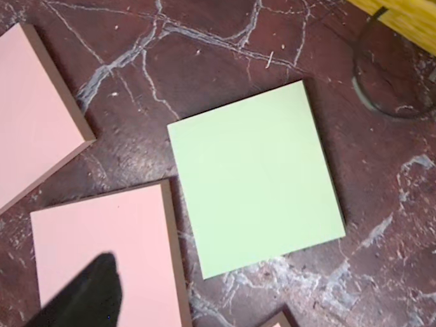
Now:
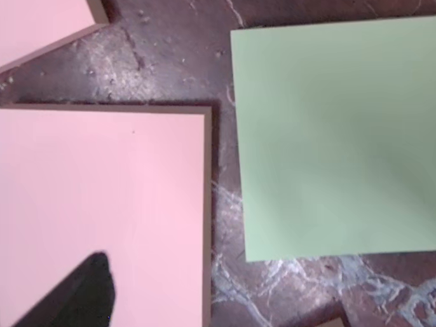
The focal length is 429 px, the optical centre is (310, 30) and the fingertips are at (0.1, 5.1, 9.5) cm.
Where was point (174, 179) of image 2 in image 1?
[149, 234]
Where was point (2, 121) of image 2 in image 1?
[37, 220]
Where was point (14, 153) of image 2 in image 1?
[47, 239]
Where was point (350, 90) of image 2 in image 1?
[250, 144]
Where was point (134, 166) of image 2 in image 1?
[122, 231]
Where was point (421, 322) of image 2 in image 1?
[338, 301]
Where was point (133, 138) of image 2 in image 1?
[119, 211]
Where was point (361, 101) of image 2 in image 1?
[259, 150]
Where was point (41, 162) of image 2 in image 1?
[65, 243]
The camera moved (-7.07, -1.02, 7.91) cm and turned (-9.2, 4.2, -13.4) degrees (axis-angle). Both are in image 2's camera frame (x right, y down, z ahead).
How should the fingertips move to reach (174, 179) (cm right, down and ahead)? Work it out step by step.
In image 1: (149, 234)
Lens distortion: small
With the camera's turn undone = (149, 234) rotated by (9.2, -4.2, 13.4) degrees = (87, 116)
Shift in x = 87 - 174 = -87 px
Pixels from centre = 87 - 310 = -223 px
Depth = (focal length * move right - pixels from centre * move ahead) / shift = (429 * (-7.07) - (-223) * 7.91) / (-87) = (-3033.03 - (-1763.93)) / (-87) = -1269.1 / (-87) = 14.6 cm
Right of the camera: about -4.6 cm
Down from the camera: about 4.7 cm
Offset = (right, down, depth) - fingertips = (-4.6, 4.7, 14.6) - (0.1, 5.1, 9.5) = (-4.7, -0.4, 5.1) cm
Between the fingers? no
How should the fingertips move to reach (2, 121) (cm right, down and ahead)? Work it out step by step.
In image 1: (37, 220)
Lens distortion: small, but non-square pixels can throw off triangulation
Depth by eye: about 15.3 cm
Right of the camera = (x - centre x) * depth / focal length = (2 - 310) * 15.3 / 429 = -11.0 cm
Down from the camera = (y - centre y) * depth / focal length = (121 - 30) * 15.3 / 429 = 3.2 cm
Offset = (right, down, depth) - fingertips = (-11.0, 3.2, 15.3) - (0.1, 5.1, 9.5) = (-11.1, -1.9, 5.8) cm
Between the fingers? no
